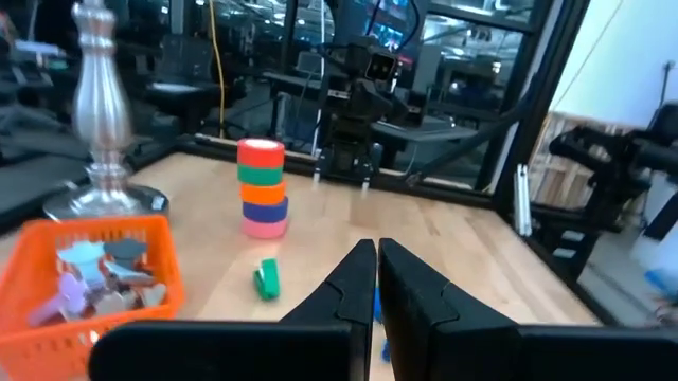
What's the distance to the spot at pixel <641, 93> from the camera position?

2.095 m

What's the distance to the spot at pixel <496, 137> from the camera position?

0.789 m

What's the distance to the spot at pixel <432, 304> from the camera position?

0.064 m

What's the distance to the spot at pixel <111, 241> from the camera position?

0.318 m

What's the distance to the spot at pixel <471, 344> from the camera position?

0.045 m

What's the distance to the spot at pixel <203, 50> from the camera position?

2.760 m

